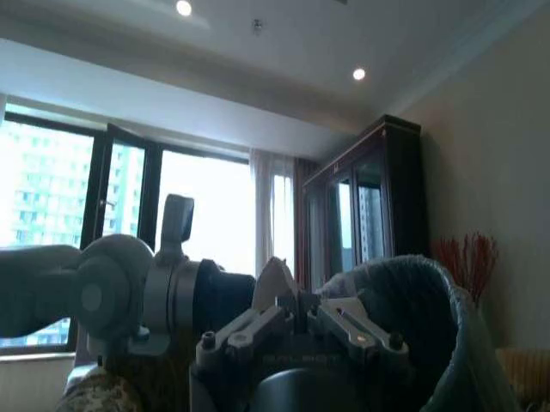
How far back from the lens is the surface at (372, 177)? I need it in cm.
Around 255.9 cm
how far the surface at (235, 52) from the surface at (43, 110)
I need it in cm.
Around 221.8 cm
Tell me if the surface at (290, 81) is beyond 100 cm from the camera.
Yes
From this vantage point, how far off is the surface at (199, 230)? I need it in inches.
Around 140.5 in
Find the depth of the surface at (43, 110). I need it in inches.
Around 117.5 in
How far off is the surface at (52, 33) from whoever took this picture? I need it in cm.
Around 214.3 cm
